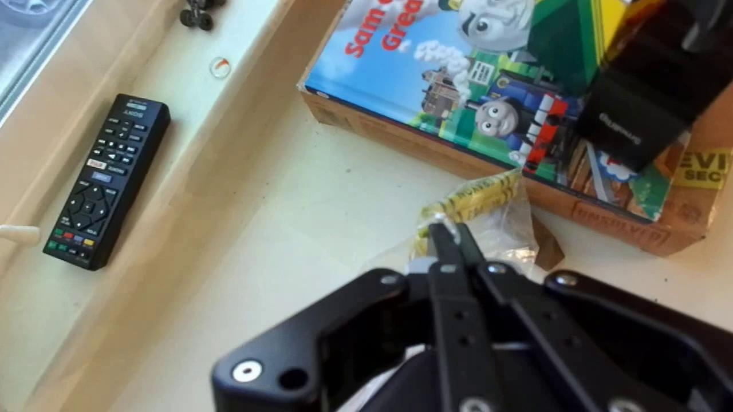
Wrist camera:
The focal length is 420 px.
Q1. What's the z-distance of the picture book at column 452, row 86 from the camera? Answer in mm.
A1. 299

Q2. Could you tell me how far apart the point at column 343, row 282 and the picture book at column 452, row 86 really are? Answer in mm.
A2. 173

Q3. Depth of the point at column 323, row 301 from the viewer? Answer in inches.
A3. 4.3

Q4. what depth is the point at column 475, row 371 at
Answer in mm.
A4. 78

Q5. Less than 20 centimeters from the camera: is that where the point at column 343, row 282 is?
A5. No.

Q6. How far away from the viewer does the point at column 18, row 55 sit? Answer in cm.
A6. 29.7

